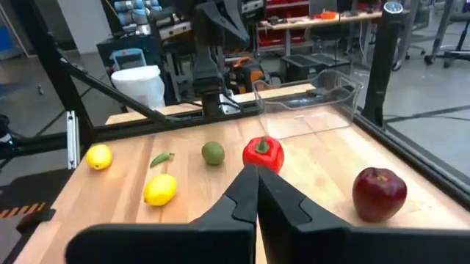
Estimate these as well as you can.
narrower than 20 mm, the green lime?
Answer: no
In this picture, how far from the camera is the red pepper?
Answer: Maybe 447 mm.
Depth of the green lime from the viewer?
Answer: The depth is 526 mm.
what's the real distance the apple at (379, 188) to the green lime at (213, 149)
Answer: Around 319 mm, point to point.
